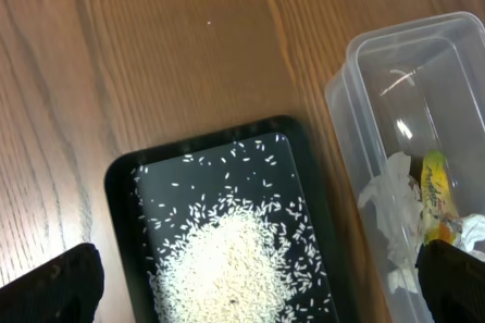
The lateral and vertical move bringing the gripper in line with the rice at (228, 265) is 2.8cm left and 19.1cm down.
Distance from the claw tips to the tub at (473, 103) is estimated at 32.1cm.
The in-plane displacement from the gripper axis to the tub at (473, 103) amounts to 20.5cm right and 4.6cm down.
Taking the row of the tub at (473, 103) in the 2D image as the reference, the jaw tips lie below it.
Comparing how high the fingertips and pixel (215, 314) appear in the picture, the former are higher.
